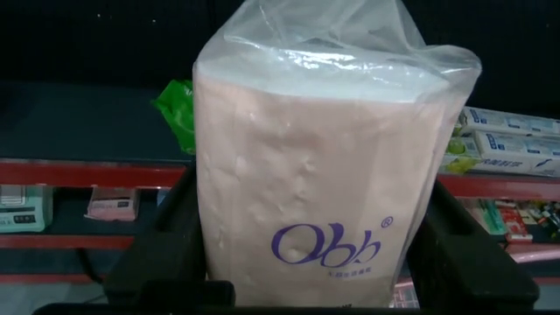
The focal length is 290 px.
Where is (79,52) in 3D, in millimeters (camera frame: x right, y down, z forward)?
(-330, -176, 480)

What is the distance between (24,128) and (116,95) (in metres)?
0.125

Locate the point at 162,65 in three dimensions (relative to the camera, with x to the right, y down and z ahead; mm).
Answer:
(-193, -157, 484)

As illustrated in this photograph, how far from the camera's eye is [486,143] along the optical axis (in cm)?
42.0

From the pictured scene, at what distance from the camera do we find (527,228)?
2.938 feet

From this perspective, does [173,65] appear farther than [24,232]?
No

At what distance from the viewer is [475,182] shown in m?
0.452

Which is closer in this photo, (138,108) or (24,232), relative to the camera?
(138,108)

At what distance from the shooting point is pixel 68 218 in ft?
2.395

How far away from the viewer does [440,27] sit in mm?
525

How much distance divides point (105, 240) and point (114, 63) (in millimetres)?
466

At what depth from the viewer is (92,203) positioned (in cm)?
73.1

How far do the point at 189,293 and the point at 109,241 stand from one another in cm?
79.5

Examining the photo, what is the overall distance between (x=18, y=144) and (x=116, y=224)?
396 millimetres

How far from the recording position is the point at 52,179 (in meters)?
0.397

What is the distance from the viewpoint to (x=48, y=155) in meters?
0.390

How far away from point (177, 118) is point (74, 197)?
2.071 feet

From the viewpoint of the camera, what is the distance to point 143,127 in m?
0.427

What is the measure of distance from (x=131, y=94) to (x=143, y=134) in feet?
0.277

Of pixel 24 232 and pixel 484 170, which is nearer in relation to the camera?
pixel 484 170

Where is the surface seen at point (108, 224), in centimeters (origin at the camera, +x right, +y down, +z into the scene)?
(-42.7, 16.8, 73.3)
